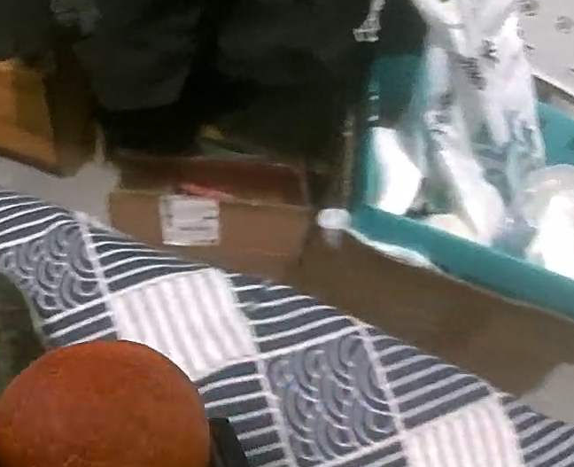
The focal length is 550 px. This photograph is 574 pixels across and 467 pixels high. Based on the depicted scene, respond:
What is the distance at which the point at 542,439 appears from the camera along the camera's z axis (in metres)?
0.319

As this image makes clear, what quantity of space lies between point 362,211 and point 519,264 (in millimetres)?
153

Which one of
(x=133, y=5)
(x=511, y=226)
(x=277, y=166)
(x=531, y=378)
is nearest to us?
(x=133, y=5)

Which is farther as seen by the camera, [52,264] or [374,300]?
[374,300]

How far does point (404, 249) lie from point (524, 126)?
0.772 feet

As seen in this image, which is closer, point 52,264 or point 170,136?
point 52,264

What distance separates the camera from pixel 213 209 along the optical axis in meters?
0.703

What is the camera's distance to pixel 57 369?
9.9 centimetres

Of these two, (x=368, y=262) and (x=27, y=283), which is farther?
(x=368, y=262)

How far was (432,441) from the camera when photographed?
314 millimetres

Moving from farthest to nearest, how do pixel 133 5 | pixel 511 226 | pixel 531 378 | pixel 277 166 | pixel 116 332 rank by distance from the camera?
1. pixel 277 166
2. pixel 531 378
3. pixel 511 226
4. pixel 133 5
5. pixel 116 332

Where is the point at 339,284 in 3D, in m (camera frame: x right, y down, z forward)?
(0.054, 0.050, 0.551)

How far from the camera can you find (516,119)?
1.838 feet

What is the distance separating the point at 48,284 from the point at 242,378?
0.141 metres

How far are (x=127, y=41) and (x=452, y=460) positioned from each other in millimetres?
455

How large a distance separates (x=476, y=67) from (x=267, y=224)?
14.14 inches

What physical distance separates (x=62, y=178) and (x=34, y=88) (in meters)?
0.192

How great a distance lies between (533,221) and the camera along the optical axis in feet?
1.675

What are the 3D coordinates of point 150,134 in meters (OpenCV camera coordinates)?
(-0.199, -0.151, 0.795)

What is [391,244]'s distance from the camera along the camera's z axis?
48.7 centimetres

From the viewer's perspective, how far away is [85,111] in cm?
84.2

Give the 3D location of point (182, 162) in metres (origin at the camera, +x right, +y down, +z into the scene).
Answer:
(-0.148, -0.103, 0.779)

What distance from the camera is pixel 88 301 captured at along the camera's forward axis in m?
0.322
